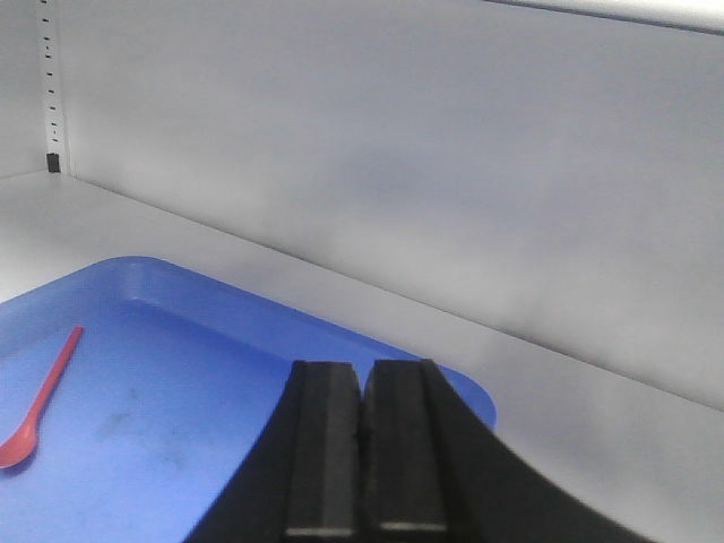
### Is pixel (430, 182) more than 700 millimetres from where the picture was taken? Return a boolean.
False

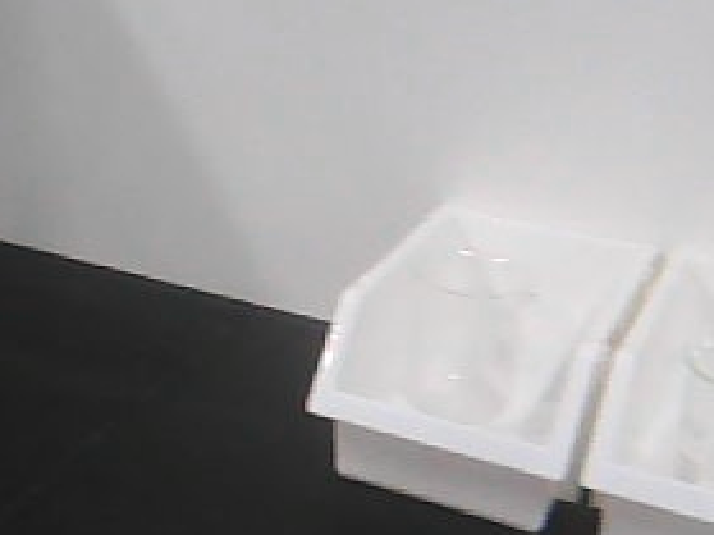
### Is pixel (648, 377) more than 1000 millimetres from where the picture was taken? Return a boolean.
False

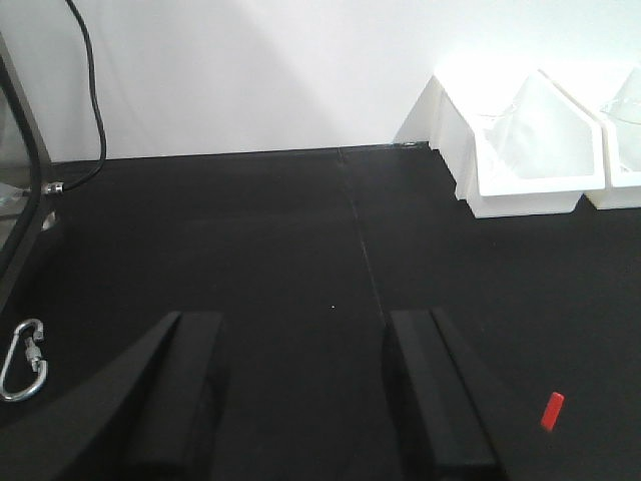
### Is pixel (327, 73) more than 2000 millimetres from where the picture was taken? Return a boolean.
False

